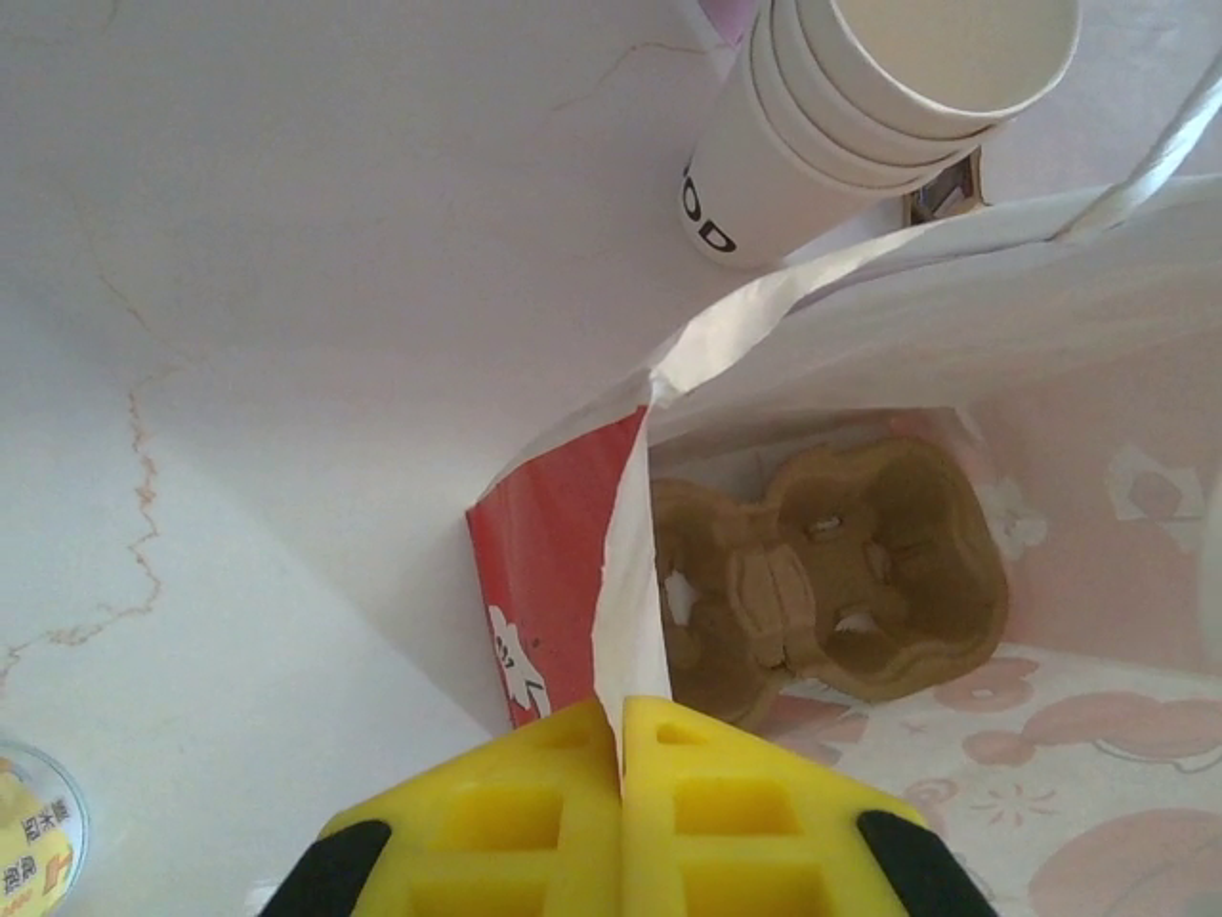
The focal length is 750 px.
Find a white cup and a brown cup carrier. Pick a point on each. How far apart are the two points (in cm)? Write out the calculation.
White cup: at (936, 67), depth: about 20.7 cm
Brown cup carrier: at (860, 581), depth: about 30.7 cm
Difference in the image plane: about 16.0 cm
Depth difference = 30.7 - 20.7 = 10.0 cm
Straight-line distance = sqrt(difference in the image plane^2 + depth difference^2) = sqrt(16.0^2 + 10.0^2) = 18.9 cm
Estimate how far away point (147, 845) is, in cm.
27.4
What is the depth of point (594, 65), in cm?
35.5
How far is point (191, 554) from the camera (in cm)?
28.9
